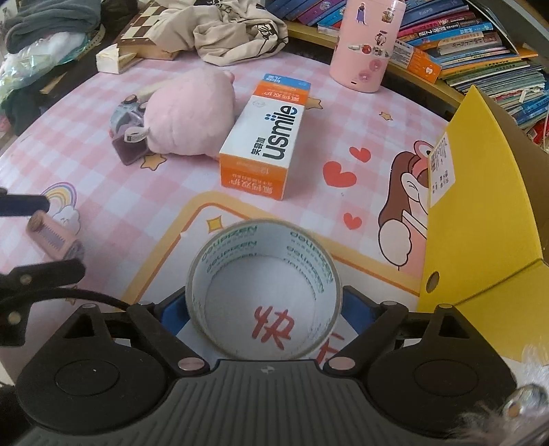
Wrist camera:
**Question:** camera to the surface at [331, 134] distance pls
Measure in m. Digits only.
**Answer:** 0.262

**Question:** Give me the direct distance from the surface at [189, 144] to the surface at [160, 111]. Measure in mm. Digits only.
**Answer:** 36

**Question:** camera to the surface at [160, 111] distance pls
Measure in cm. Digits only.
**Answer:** 17.4

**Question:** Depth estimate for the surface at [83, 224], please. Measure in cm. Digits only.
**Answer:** 18.4

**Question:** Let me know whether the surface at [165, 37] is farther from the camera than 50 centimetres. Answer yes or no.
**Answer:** No.

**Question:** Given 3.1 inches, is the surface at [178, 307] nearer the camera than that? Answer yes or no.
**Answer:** No.

